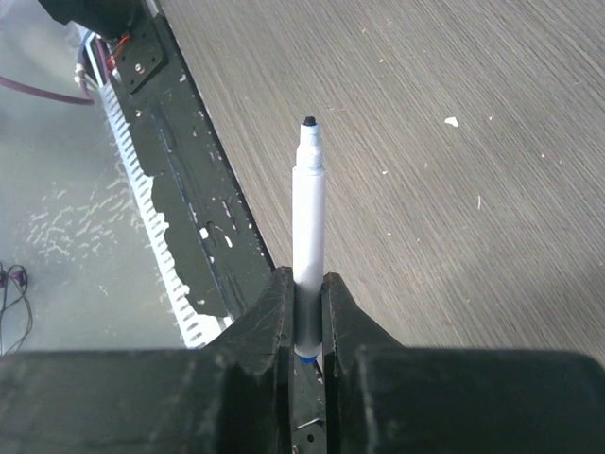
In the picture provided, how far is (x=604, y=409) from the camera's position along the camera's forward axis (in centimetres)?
3.0

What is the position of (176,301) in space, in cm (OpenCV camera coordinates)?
(-13.1, 7.7, 42.9)

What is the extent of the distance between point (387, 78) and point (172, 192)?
0.253m

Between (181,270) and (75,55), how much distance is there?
37.2cm

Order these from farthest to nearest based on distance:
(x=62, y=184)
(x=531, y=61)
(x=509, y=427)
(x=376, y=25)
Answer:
(x=62, y=184) → (x=376, y=25) → (x=531, y=61) → (x=509, y=427)

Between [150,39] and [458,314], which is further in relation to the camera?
[150,39]

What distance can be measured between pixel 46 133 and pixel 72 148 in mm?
73

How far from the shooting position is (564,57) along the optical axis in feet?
0.879

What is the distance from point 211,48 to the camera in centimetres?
44.2

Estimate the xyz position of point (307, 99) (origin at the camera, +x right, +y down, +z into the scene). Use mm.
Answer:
(5, -115, 372)

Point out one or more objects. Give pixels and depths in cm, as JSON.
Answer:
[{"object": "slim white pen", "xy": [308, 203], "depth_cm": 10.9}]

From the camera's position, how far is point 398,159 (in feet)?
1.057

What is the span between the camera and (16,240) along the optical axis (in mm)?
605

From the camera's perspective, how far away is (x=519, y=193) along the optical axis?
274mm

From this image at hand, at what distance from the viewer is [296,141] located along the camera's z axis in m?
0.374

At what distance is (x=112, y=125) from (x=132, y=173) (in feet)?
0.263

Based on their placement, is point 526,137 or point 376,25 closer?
point 526,137

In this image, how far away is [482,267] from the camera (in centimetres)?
28.2
